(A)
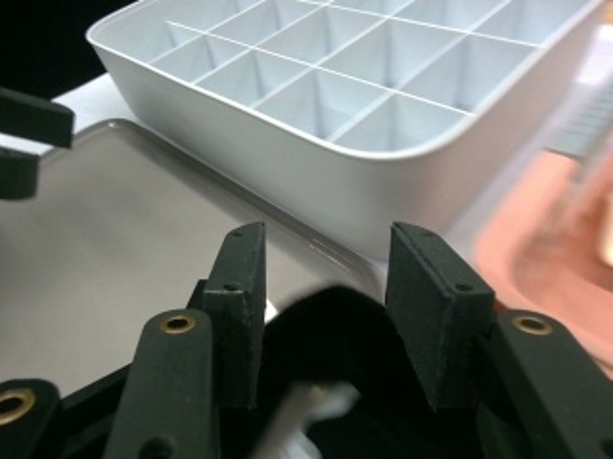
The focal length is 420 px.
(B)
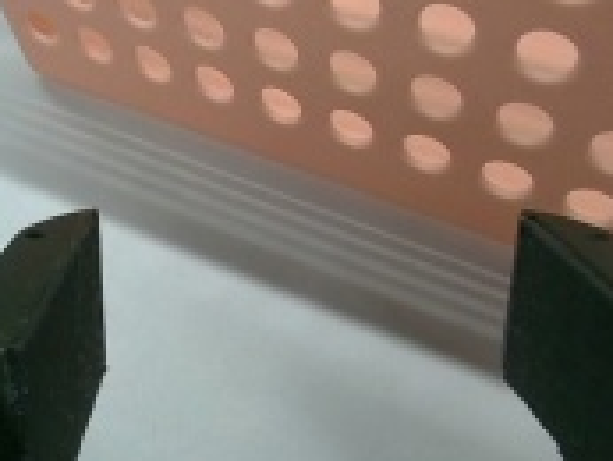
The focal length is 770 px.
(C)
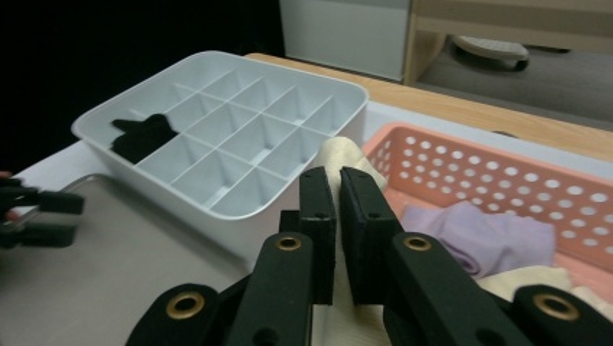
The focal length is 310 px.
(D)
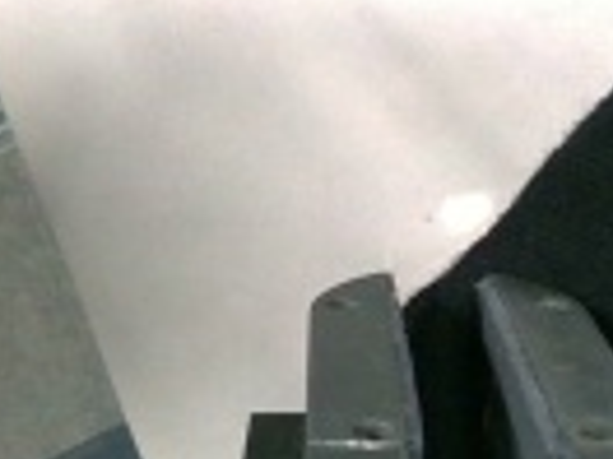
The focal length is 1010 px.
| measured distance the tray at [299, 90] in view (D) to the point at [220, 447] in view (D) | 7.5 cm. |
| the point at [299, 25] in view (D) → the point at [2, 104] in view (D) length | 6.5 cm. |
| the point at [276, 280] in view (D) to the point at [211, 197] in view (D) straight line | 2.5 cm. |
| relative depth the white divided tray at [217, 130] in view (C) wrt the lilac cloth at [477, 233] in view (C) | 17.0 cm. |
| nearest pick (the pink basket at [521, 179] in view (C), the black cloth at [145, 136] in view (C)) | The pink basket. |
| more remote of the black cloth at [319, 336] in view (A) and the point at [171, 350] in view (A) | The black cloth at [319, 336] in view (A). |
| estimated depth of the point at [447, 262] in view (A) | 8.4 cm. |
